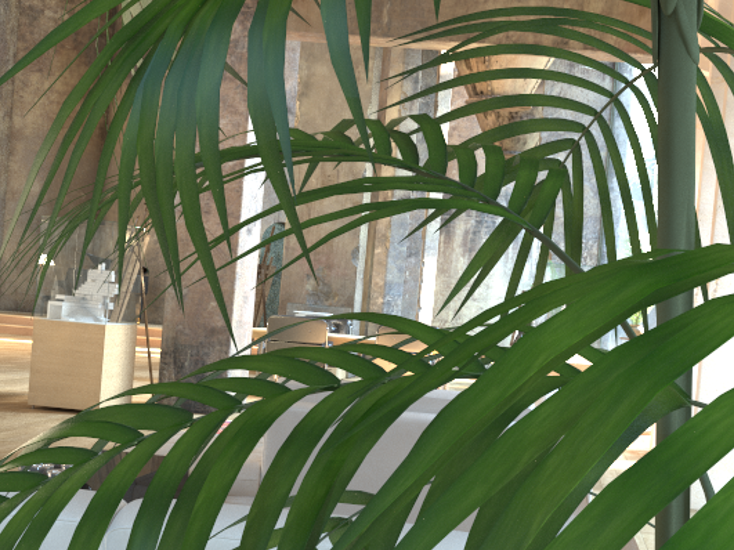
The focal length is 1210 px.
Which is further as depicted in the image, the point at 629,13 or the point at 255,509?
the point at 629,13

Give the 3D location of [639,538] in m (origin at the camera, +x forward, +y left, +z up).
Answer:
(5.97, -1.37, -1.32)

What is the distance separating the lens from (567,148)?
1.24 metres

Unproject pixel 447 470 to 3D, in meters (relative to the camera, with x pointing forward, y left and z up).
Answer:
(0.48, -0.03, -0.08)

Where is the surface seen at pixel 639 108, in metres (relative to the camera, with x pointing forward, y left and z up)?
(45.19, -10.14, 6.17)

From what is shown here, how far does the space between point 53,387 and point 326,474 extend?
968cm

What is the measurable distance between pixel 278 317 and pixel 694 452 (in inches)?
485

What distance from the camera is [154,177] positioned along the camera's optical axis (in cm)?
66

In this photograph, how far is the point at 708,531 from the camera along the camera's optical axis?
0.29m

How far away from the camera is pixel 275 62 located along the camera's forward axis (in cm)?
62

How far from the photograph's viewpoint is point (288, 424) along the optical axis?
4.97 metres

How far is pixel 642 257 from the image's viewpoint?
0.50 meters

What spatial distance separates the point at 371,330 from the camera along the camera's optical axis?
1662cm

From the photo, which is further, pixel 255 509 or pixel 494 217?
pixel 494 217

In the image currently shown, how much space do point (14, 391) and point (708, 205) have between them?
21.3 feet

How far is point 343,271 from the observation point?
17481mm

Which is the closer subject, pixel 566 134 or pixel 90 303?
pixel 566 134

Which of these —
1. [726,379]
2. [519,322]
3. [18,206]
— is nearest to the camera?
[519,322]

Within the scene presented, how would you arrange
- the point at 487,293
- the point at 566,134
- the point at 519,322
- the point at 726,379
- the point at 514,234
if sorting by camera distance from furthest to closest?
the point at 487,293
the point at 566,134
the point at 726,379
the point at 514,234
the point at 519,322

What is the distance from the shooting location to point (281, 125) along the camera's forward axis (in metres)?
0.61

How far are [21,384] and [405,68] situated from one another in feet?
23.4

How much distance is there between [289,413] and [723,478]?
3314mm

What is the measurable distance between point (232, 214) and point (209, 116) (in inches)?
394
